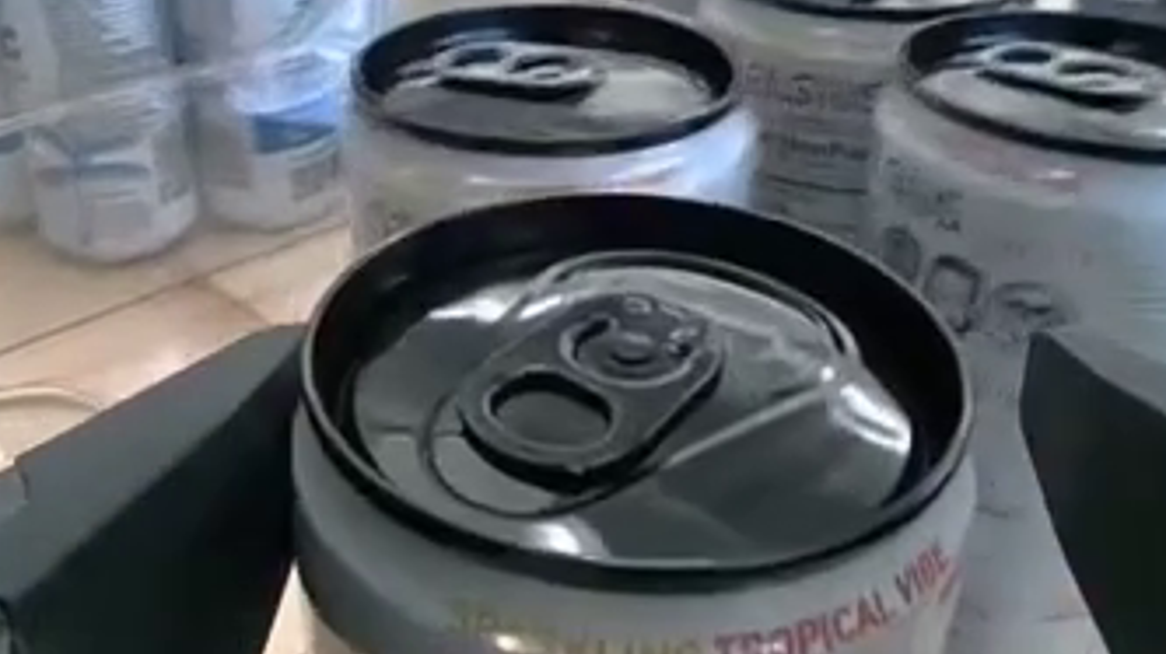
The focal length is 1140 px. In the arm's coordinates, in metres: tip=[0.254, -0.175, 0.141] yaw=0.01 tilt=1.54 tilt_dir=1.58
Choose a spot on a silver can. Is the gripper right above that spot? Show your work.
Silver can: at (628, 494)
Spot straight below the gripper: (676, 378)
Offset right in the picture ≈ -0.006 m
Offset up in the picture ≈ -0.026 m
Picture right, in the arm's axes = (cos(yaw), sin(yaw)) = (cos(0.01), sin(0.01)) = (1.000, 0.010)
Picture up, in the arm's axes = (-sin(yaw), cos(yaw)) = (-0.010, 1.000)
Move = offset right × picture right + offset up × picture up = -0.006 × (1.000, 0.010) + (-0.026) × (-0.010, 1.000) = (-0.006, -0.026) m
New position = tip + move = (0.254, -0.175) + (-0.006, -0.026) = (0.248, -0.201) m
Distance to move = √((-0.006)² + (-0.026)²) = 0.027 m
Lined up (within 0.02 m)? 0.027 ≥ 0.02, so no
